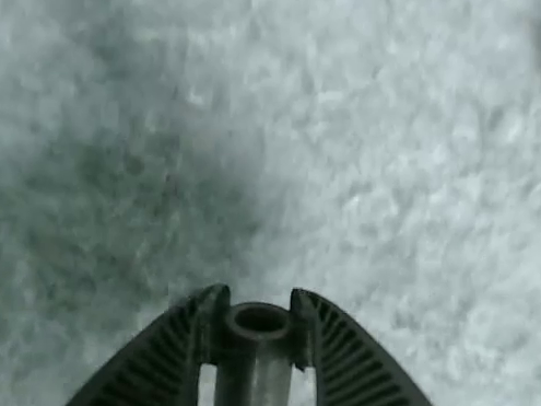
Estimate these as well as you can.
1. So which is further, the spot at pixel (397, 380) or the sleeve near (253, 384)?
sleeve near (253, 384)
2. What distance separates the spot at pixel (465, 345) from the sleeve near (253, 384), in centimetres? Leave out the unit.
8.5
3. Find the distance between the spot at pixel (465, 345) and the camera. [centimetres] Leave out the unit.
16.3
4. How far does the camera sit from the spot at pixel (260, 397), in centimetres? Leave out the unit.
11.4
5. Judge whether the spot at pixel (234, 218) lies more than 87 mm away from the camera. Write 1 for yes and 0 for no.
1
